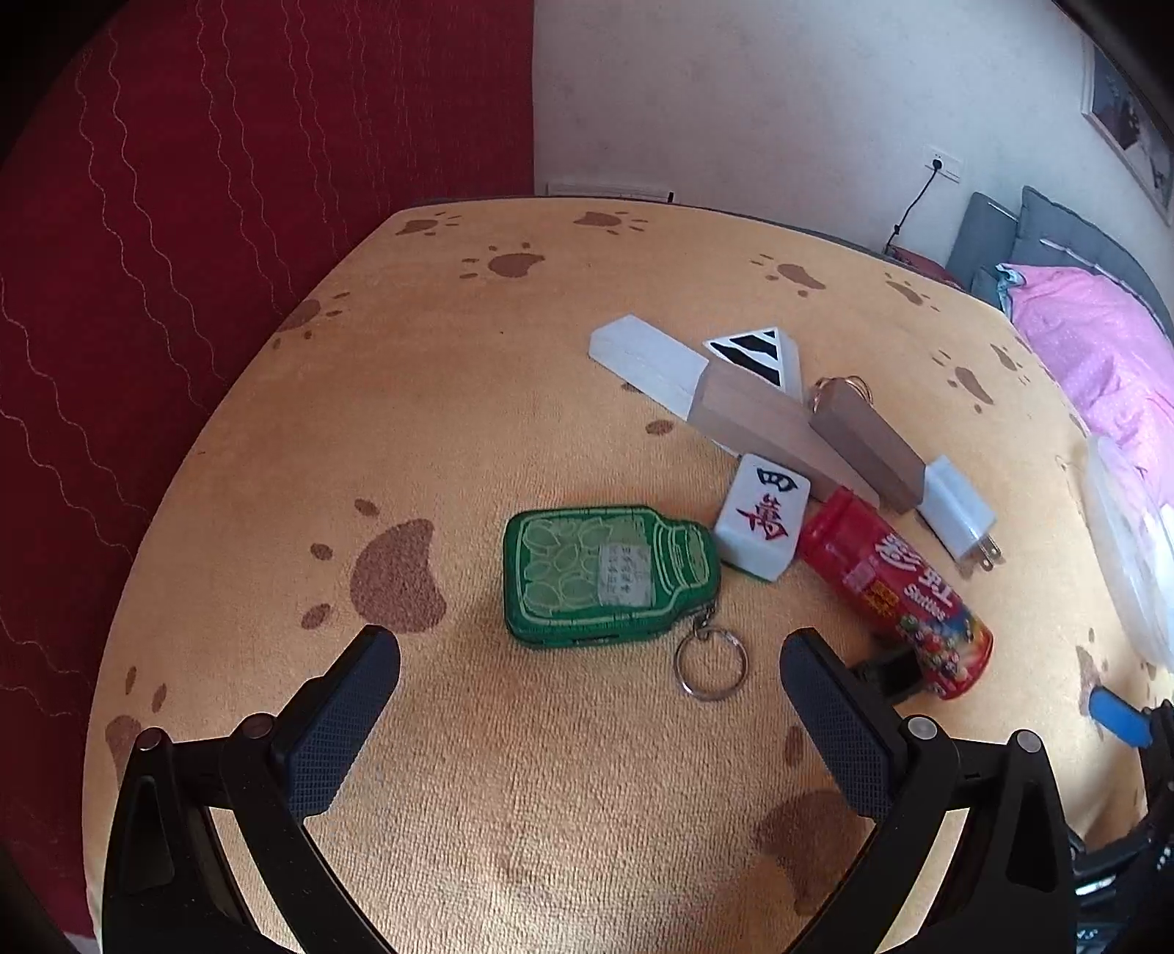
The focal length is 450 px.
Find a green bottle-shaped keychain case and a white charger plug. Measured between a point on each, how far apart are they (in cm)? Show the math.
Green bottle-shaped keychain case: at (608, 577), depth ≈ 13.1 cm
White charger plug: at (962, 514), depth ≈ 14.9 cm
Gap in the image plane ≈ 16.0 cm
Depth gap = 14.9 - 13.1 = 1.8 cm
Distance = √(gap in the image plane² + depth gap²) = √(16.0² + 1.8²) = 16.1 cm
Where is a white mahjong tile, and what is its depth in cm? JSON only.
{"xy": [763, 525], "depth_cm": 14.3}
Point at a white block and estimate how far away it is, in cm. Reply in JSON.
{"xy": [646, 357], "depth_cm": 19.9}
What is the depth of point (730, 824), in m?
0.104
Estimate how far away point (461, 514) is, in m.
0.163
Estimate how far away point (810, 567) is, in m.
0.156
